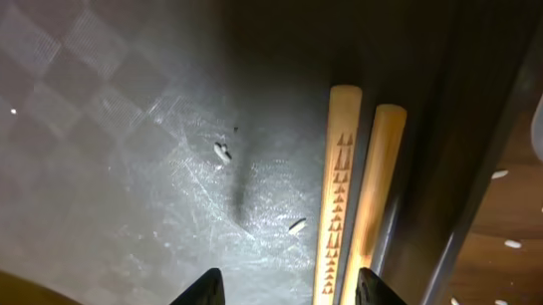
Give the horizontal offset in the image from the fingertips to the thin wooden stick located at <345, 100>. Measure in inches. Looks like 0.6 inches right.
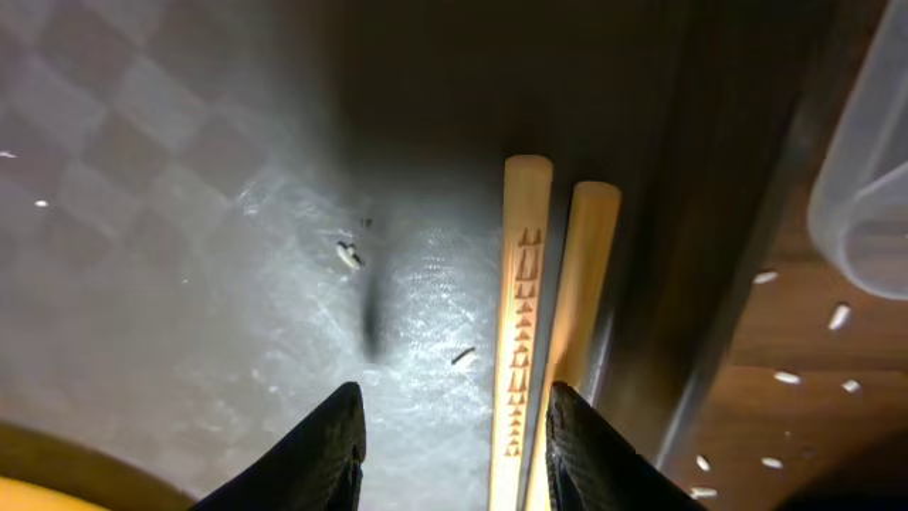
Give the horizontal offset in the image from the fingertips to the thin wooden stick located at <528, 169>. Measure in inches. Looks like 0.5 inches right.
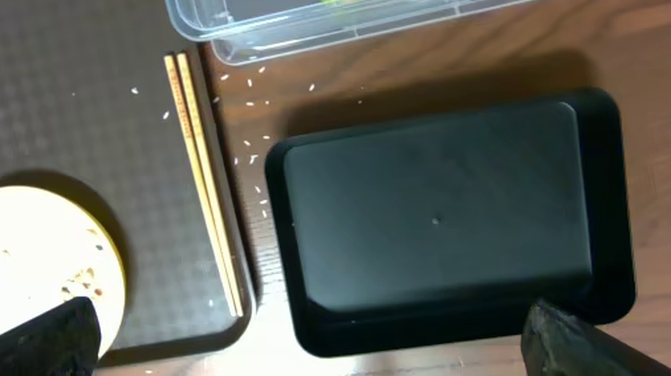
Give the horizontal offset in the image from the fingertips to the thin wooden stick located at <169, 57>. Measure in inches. Looks like 4.7 inches left.
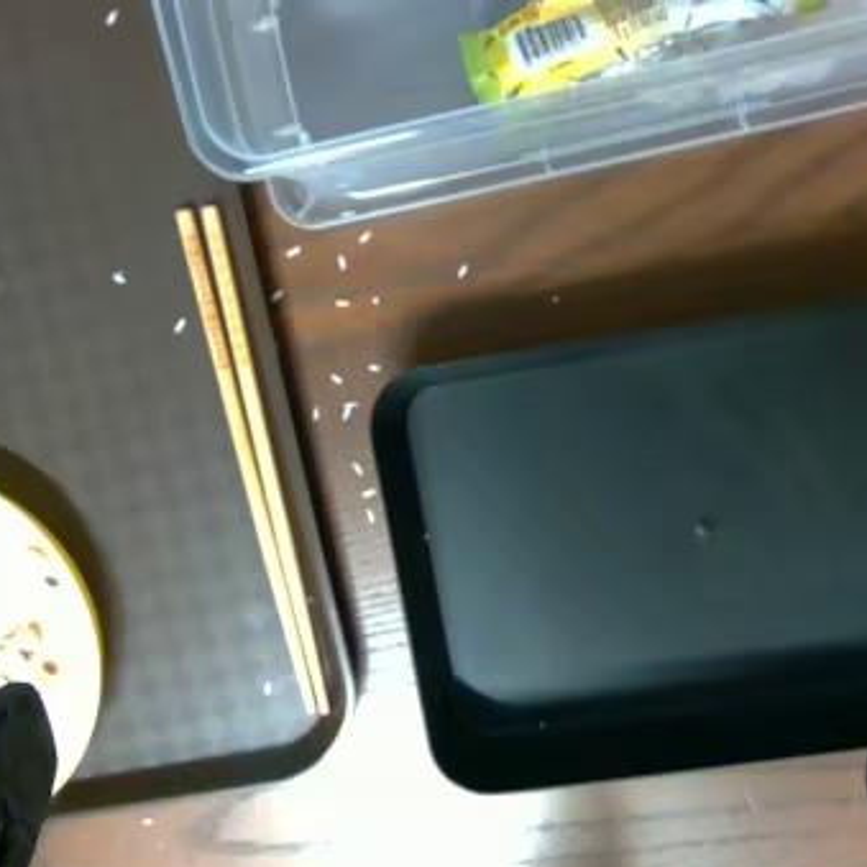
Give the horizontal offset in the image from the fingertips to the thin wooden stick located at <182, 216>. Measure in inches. Looks like 4.8 inches left.
